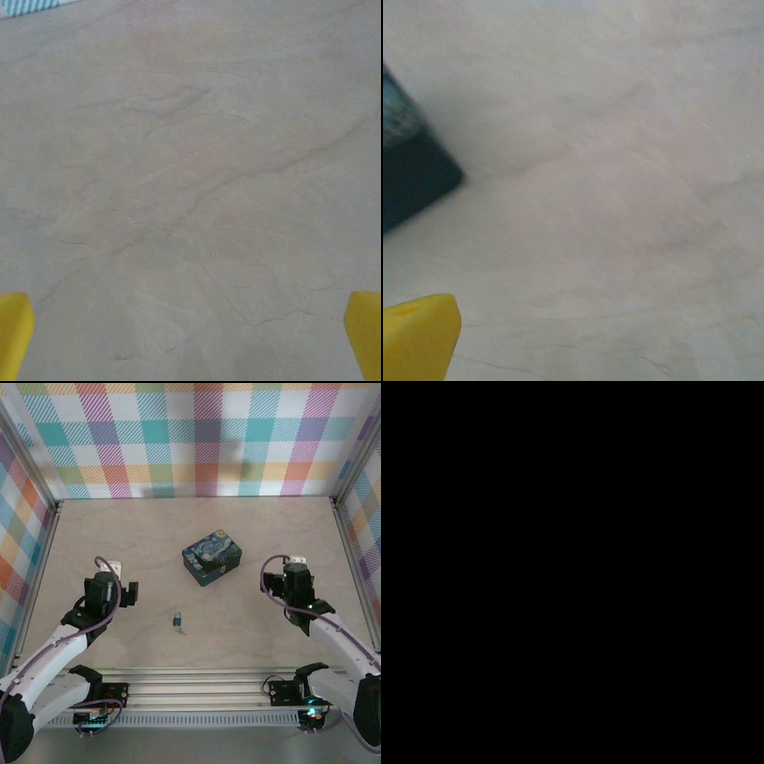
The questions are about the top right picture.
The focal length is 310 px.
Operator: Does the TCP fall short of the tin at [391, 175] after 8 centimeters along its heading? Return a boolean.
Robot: true
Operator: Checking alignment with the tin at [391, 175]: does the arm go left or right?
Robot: left
